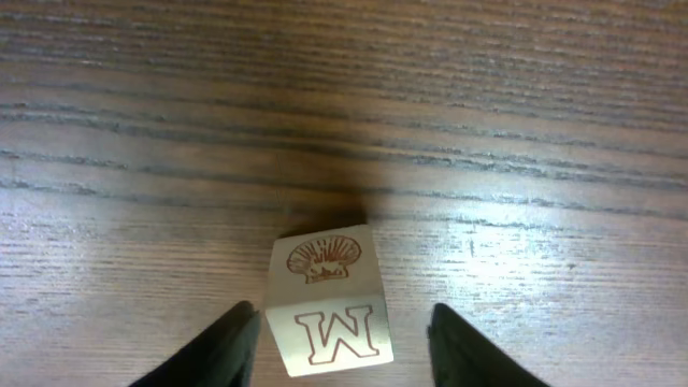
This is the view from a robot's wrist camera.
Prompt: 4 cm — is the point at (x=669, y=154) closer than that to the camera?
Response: No

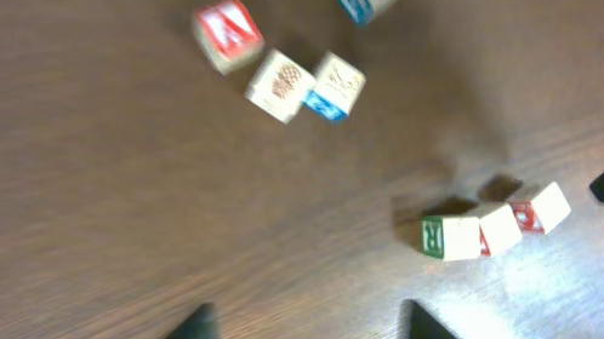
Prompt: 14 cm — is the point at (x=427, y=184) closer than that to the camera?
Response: No

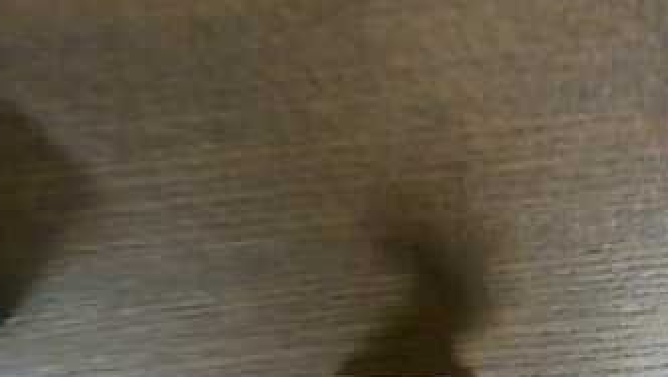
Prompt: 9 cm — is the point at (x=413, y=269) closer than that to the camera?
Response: No

